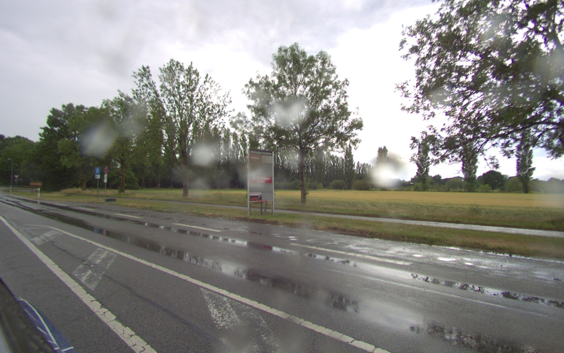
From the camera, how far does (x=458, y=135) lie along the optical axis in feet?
48.7

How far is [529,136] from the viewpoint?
13.9m

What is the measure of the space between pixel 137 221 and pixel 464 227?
13.5m

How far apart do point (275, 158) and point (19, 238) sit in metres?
10.9

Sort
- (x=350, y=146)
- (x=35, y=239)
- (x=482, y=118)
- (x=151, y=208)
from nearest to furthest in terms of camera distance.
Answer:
(x=35, y=239)
(x=482, y=118)
(x=151, y=208)
(x=350, y=146)

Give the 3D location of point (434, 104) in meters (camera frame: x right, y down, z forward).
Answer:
(7.29, -3.31, 14.24)

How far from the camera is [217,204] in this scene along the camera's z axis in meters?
25.6

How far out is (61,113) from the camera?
1840 inches

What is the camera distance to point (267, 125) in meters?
21.3

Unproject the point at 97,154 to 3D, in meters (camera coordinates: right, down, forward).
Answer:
(-26.68, -3.08, 42.52)

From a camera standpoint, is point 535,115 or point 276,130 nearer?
point 535,115

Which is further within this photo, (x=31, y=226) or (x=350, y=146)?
(x=350, y=146)

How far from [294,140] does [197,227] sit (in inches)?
347

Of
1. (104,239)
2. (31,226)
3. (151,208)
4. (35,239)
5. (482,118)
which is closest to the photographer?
(35,239)

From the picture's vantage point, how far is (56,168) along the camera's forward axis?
2110 inches

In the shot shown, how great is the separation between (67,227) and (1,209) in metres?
11.3

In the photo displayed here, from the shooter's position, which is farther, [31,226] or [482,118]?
[482,118]

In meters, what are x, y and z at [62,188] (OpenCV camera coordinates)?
(-42.63, 2.28, 57.16)

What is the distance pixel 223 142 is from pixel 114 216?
20946mm

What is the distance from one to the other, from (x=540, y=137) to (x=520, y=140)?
3.36 feet

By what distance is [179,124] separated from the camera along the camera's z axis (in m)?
32.0

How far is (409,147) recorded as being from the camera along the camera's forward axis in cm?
1619

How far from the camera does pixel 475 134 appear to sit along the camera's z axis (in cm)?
1571
